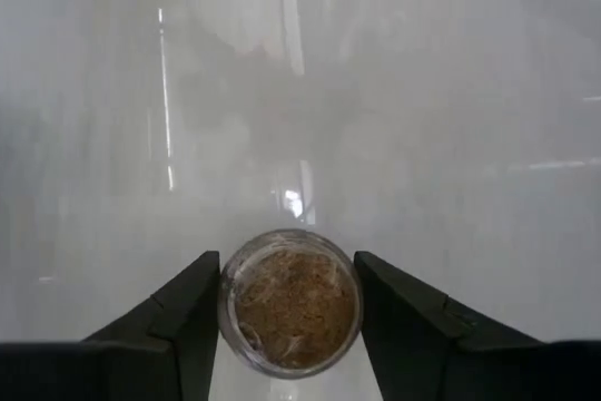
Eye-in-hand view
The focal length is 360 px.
> What's the minimum gripper opening that fits around the small round spice jar at column 287, row 299?
(A) 1.4 inches (B) 0.7 inches (C) 0.3 inches
(A) 1.4 inches
> Where along the depth axis is the small round spice jar at column 287, row 299, counting from the camera?
(A) 0.7 inches (B) 3.4 inches (C) 1.2 inches (D) 2.0 inches
(B) 3.4 inches
